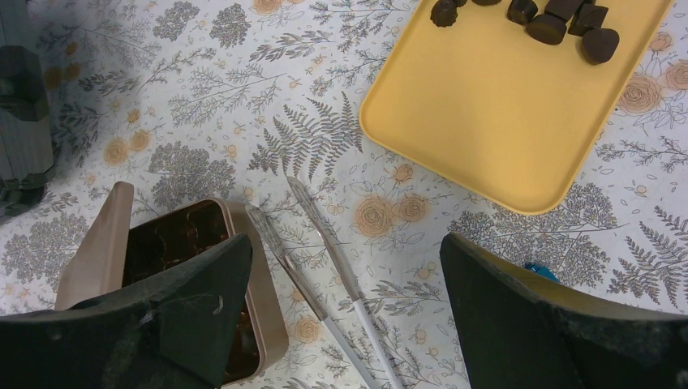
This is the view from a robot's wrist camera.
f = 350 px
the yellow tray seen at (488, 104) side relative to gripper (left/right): right
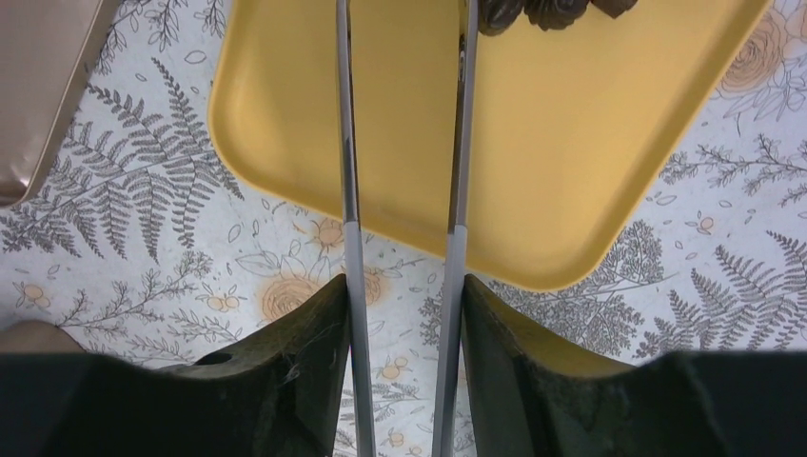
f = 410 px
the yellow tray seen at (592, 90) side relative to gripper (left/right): right
